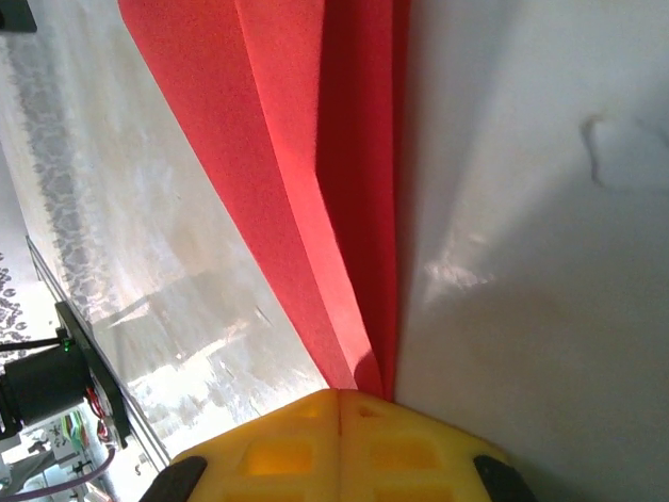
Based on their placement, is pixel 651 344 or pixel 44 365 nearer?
pixel 651 344

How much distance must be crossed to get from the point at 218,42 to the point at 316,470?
8.4 centimetres

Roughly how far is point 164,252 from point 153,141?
44mm

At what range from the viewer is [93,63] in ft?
0.544

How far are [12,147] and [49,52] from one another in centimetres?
31.3

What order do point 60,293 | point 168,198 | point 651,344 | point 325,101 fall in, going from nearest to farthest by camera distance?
1. point 651,344
2. point 325,101
3. point 168,198
4. point 60,293

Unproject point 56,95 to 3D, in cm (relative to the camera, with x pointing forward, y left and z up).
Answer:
(22.8, 15.2, 8.5)

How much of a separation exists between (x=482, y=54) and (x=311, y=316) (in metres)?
0.060

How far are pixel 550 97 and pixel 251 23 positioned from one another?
0.053m

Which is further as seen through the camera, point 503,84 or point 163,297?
point 163,297

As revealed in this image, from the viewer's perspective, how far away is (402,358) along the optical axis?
0.253 ft

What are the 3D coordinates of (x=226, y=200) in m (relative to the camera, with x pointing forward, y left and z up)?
(0.106, 0.027, 0.013)

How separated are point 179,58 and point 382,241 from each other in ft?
0.244

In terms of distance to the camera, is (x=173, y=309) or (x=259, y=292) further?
(x=173, y=309)

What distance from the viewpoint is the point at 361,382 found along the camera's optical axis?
0.084m

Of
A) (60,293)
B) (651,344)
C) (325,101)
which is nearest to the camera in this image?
(651,344)

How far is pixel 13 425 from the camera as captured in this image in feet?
1.177

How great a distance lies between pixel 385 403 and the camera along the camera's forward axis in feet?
0.267

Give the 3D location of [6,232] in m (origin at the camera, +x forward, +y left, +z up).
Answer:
(0.604, 0.476, 0.026)

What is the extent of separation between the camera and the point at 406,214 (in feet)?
0.220

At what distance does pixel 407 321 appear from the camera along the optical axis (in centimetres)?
7.3

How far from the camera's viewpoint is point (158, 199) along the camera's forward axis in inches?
5.94

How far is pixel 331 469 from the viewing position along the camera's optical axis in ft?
0.198
